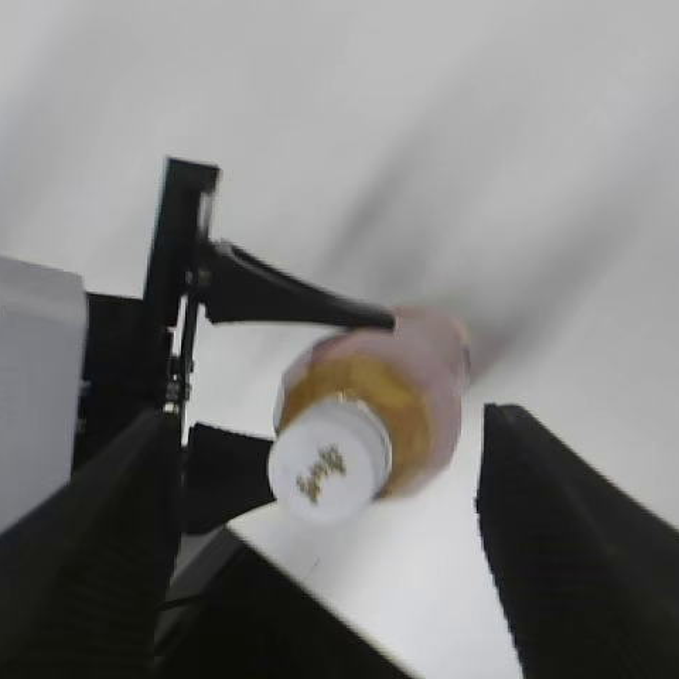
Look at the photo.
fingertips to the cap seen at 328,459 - 0.066 metres
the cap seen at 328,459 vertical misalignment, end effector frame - 0.039 metres down
